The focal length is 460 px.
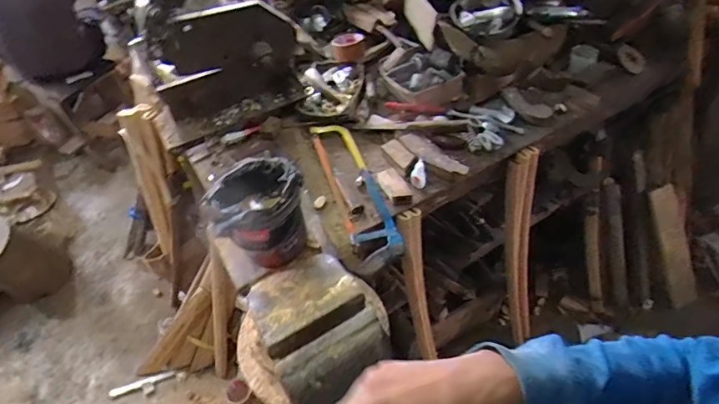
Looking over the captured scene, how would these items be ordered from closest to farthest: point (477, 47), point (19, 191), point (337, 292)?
point (337, 292), point (477, 47), point (19, 191)

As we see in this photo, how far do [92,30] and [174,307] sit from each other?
4.065ft

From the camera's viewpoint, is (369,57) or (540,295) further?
(540,295)

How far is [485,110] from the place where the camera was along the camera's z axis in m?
1.258

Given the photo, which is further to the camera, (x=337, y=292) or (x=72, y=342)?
(x=72, y=342)

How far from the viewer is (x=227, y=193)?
0.697 m

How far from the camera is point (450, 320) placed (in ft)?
5.006

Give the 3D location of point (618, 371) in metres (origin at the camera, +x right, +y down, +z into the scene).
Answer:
(0.201, 0.132, 0.359)

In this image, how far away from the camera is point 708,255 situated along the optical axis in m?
2.073

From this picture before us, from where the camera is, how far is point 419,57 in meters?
1.285

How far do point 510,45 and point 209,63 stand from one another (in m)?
0.878

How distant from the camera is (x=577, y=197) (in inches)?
66.20

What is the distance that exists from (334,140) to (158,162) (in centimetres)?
53.9

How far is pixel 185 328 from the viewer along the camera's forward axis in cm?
155.0

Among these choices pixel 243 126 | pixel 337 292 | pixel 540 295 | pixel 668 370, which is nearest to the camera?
pixel 668 370

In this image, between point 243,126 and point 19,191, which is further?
point 19,191

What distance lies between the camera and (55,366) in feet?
5.358

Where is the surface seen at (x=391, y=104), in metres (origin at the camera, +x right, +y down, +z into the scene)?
(0.086, -0.262, 1.248)

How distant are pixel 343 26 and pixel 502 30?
1.600 ft

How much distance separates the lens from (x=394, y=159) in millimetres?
1093

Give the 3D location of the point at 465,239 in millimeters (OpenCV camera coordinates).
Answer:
(346, 125, 1520)

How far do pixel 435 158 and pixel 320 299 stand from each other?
0.559 m

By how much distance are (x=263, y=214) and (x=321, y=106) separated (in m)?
0.627
